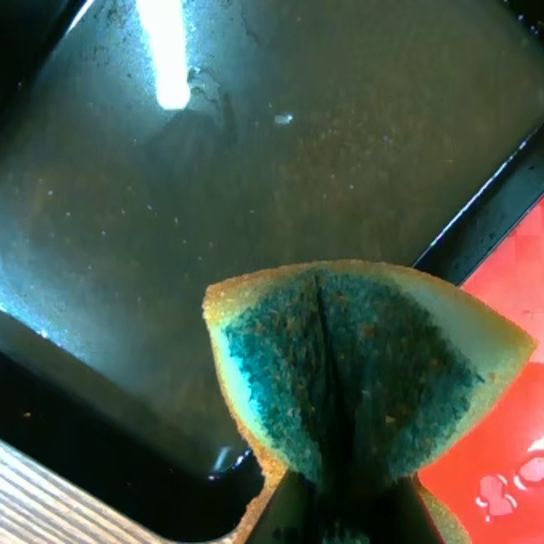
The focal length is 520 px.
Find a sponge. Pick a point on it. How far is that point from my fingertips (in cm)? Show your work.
Where the fingertips would meet: at (344, 473), depth: about 9.5 cm
Sponge: at (368, 359), depth: about 8.1 cm
Forward = object depth - fingertip depth = 8.1 - 9.5 = -1.4 cm
Right of the fingertips: about 0.4 cm
Down from the fingertips: about -2.3 cm
Distance = sqrt(forward^2 + right^2 + down^2) = sqrt((-1.4)^2 + 0.4^2 + (-2.3)^2) = 2.7 cm
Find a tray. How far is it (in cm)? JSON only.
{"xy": [144, 149], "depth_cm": 21.2}
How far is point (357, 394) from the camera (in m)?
0.08
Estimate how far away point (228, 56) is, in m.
0.21
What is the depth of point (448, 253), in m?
0.22
